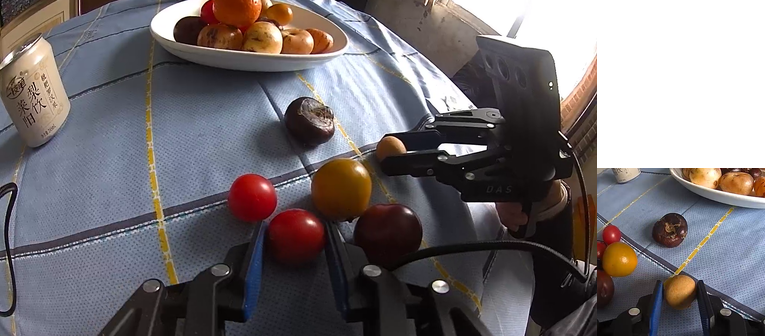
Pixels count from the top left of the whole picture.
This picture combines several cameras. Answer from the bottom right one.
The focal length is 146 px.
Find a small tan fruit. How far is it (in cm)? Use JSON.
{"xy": [679, 291], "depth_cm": 10.9}
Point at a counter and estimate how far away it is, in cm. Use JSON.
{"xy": [750, 252], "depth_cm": 14.1}
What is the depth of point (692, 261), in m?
0.15
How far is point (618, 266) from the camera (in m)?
0.13
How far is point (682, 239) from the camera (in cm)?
15.5
